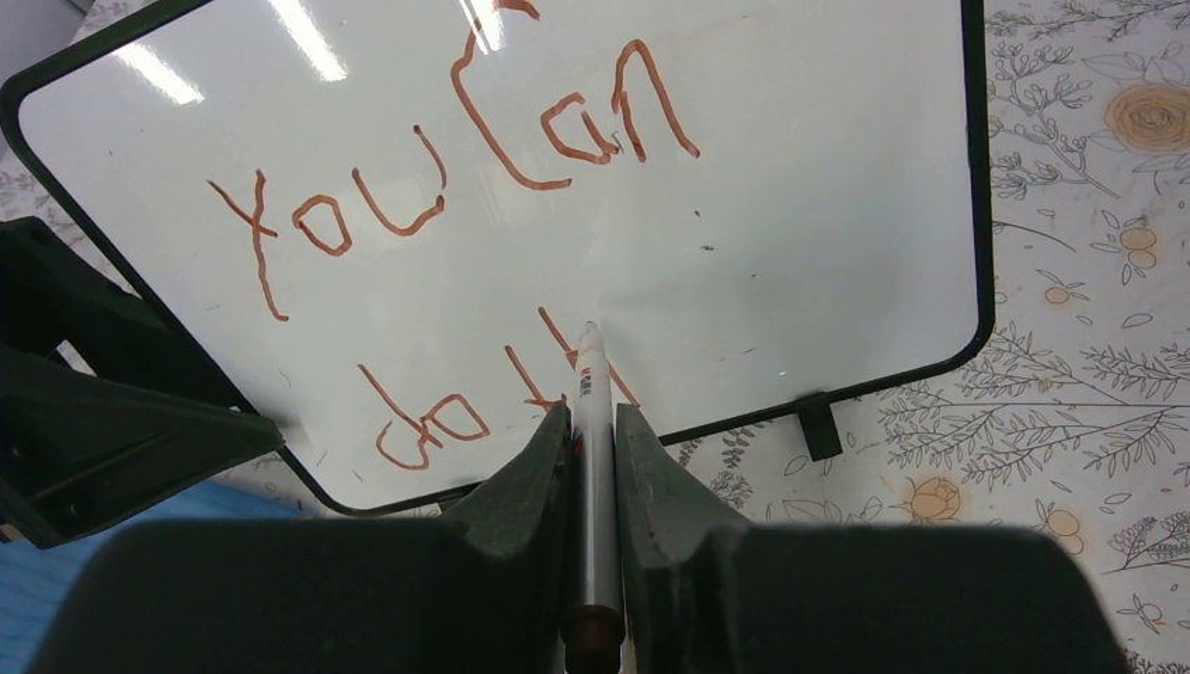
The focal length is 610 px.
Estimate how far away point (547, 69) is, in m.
0.18
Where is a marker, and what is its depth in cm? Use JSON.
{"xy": [592, 617], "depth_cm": 8.4}
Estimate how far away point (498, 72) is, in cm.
18.2
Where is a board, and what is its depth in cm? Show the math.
Location: (386, 183)
Edges: (110, 256), (988, 256)
Span in pixels = 988 − 110 = 878 px
True span ≈ 31.4 cm
Depth = focal length × true span / span in pixels = 610 × 31.4 / 878 = 21.8 cm
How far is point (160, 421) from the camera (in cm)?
22.1
